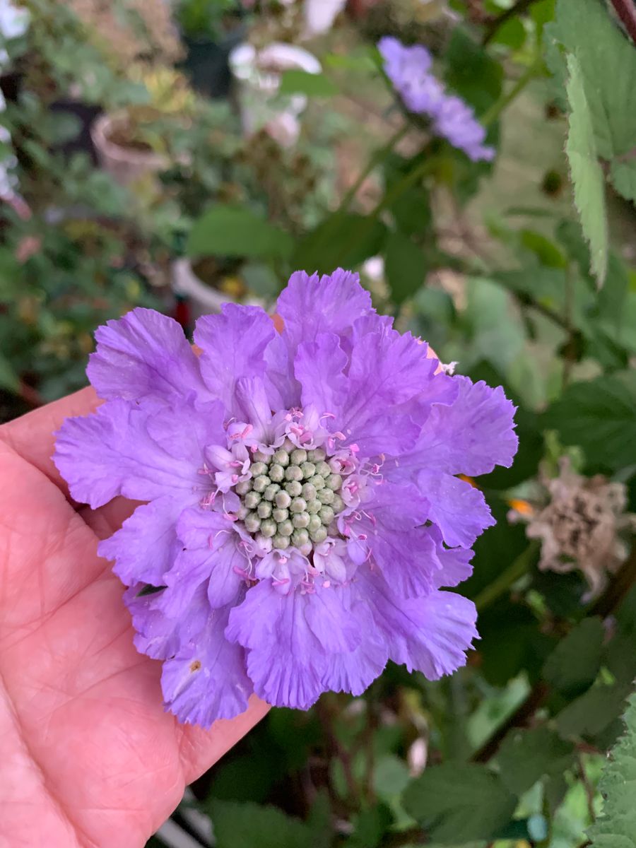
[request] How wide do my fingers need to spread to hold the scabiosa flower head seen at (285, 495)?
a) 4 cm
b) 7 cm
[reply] b
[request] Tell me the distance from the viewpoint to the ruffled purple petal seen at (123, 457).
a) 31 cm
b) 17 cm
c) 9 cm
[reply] b
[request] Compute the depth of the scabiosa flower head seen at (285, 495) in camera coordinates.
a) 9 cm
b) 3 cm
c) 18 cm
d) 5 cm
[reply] c
